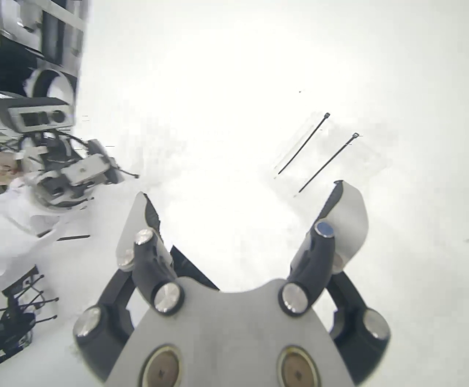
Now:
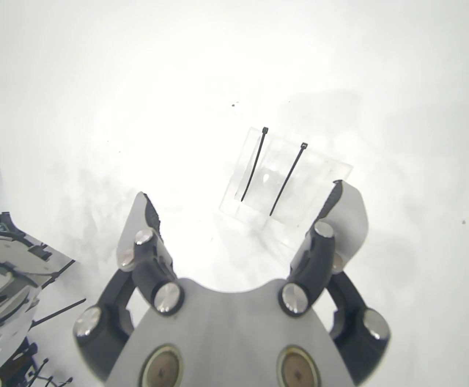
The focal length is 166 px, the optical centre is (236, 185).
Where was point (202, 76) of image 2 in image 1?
[281, 59]
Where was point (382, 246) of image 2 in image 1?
[388, 243]
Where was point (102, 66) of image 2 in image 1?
[195, 29]
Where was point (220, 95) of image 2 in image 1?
[292, 80]
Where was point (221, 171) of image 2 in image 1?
[270, 145]
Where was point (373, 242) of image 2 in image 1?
[382, 237]
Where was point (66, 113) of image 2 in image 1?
[149, 61]
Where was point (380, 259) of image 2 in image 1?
[382, 254]
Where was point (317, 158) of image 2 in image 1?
[358, 155]
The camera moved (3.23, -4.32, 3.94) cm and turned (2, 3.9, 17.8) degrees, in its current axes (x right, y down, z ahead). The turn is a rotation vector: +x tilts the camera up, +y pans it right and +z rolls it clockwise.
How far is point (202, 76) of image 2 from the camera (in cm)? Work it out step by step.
Match in image 1: (281, 59)
Lens distortion: small
Without the rotation = (281, 59) rotated by (-2, -3.9, -17.8) degrees = (230, 63)
Parallax in x = 230 - 202 = 28 px
Pixels from centre = 230 - 236 = -6 px
Depth = (focal length × move right - pixels from centre × move ahead) / parallax = (166 × 3.23 - (-6) × 3.94) / 28 = (536.18 - (-23.64)) / 28 = 559.82 / 28 = 20.0 cm
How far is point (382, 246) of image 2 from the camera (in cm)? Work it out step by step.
Match in image 1: (388, 243)
Lens distortion: small
Without the rotation = (388, 243) rotated by (-2, -3.9, -17.8) degrees = (380, 201)
Parallax in y = 201 - 246 = -45 px
Pixels from centre = 201 - 185 = 16 px
Depth = (focal length × move down - pixels from centre × move ahead) / parallax = (166 × (-4.32) - 16 × 3.94) / (-45) = (-717.12 - 63.04) / (-45) = -780.16 / (-45) = 17.3 cm
